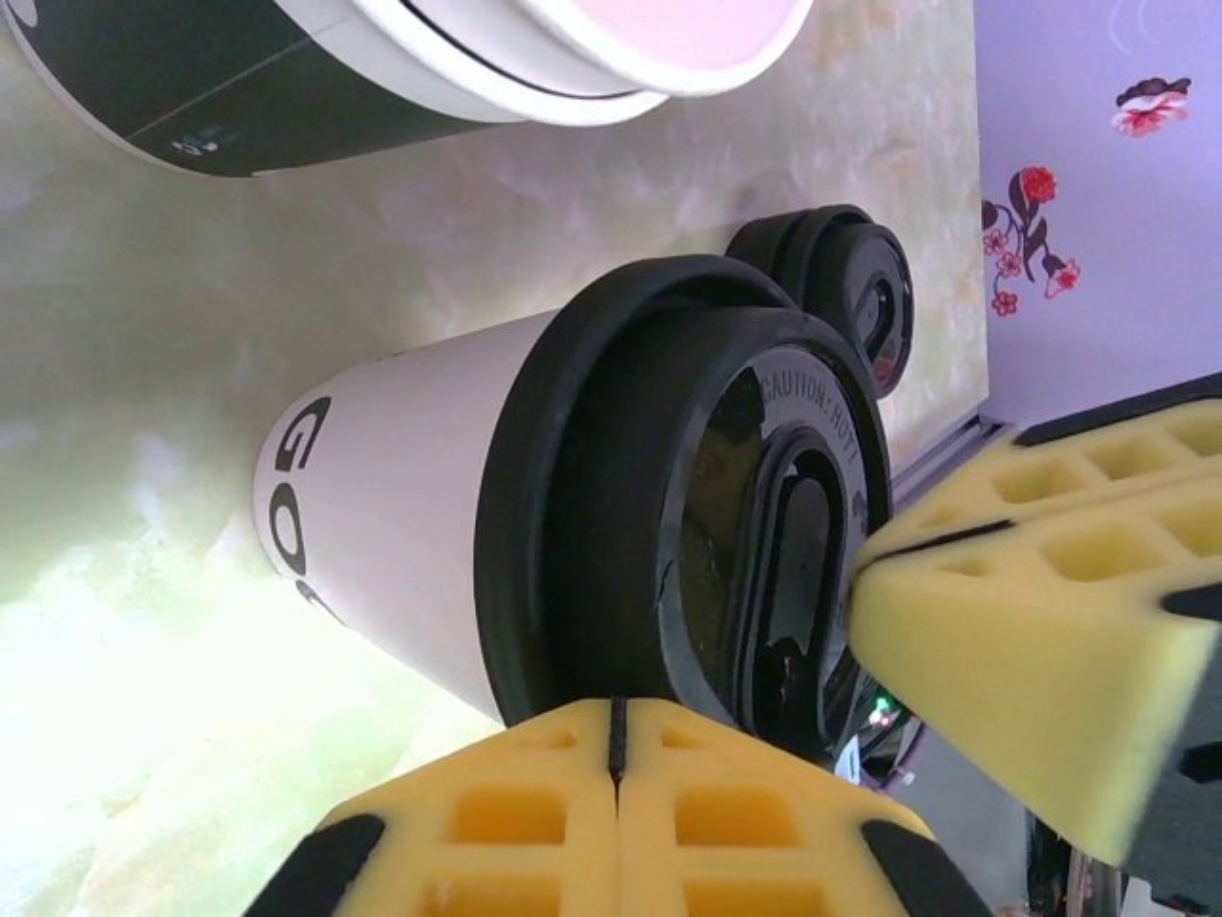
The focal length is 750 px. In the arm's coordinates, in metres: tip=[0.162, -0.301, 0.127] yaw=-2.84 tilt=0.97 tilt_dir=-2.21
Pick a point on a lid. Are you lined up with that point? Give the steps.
Lid: at (684, 491)
Where the gripper would land if it went straight down: (414, 633)
Gap right in the picture ≈ 0.001 m
Gap up in the picture ≈ 0.026 m
Picture right, in the arm's axes = (cos(yaw), sin(yaw)) = (cos(-2.84), sin(-2.84)) = (-0.955, -0.297)
Picture up, in the arm's axes = (-sin(yaw), cos(yaw)) = (0.297, -0.955)
Move = gap right * picture right + gap up * picture up = 0.001 * (-0.955, -0.297) + 0.026 * (0.297, -0.955) = (0.007, -0.025) m
New position = tip + move = (0.162, -0.301) + (0.007, -0.025) = (0.169, -0.326) m
Distance to move = sqrt(0.007^2 + (-0.025)^2) = 0.026 m
Lined up (within 0.02 m)? 0.026 >= 0.02, so no
